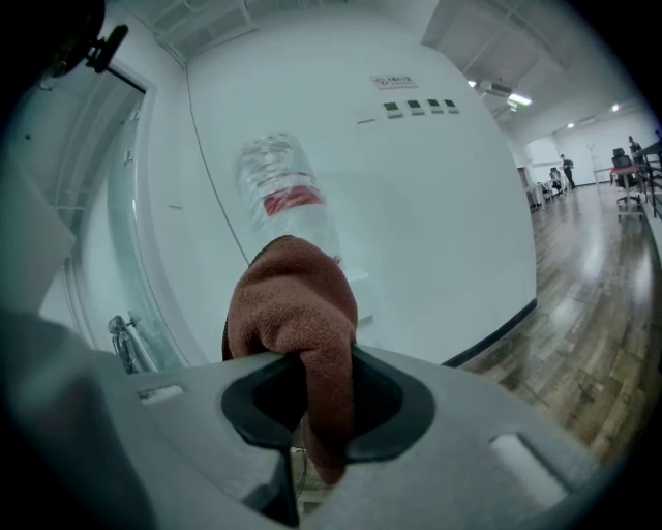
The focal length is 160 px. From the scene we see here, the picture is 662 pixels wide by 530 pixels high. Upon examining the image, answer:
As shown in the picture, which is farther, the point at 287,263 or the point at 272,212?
the point at 272,212

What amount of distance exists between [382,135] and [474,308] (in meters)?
0.97

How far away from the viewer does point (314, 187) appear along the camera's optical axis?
408 mm

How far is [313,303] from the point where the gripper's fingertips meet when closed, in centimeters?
3.7

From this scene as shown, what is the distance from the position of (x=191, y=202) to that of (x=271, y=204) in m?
0.61

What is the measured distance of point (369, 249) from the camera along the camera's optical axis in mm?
615

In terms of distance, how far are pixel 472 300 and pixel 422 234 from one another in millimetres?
468

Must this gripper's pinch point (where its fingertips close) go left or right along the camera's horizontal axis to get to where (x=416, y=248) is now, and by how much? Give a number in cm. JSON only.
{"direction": "right", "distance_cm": 36.3}

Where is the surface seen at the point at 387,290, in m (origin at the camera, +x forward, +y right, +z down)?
(0.640, 0.236, 0.102)

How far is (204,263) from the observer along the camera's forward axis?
2.042 ft

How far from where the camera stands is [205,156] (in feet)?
1.81

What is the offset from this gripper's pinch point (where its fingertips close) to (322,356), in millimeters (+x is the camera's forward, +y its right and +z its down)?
(-30, 2, -5)

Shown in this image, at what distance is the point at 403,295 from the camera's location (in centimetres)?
64.2

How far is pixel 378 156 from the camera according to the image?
1.814 feet

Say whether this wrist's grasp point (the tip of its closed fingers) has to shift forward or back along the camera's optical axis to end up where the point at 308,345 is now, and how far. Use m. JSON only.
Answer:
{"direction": "back", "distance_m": 0.031}

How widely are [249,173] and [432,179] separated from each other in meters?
0.70

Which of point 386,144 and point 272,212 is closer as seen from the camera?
point 272,212

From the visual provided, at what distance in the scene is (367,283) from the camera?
36.8 cm

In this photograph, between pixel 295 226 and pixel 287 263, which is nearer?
pixel 287 263

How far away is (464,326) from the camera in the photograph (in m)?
0.66

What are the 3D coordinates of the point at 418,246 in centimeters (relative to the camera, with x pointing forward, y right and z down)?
(60.7, 36.5, -8.3)

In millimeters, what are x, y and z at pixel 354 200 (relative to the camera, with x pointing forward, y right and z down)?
(587, 88, -263)

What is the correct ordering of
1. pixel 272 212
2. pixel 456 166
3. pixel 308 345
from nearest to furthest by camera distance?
1. pixel 308 345
2. pixel 272 212
3. pixel 456 166

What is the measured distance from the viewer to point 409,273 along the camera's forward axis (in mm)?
626

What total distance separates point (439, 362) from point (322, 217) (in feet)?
3.18

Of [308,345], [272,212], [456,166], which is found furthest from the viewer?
[456,166]

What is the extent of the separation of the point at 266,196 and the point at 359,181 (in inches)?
15.25
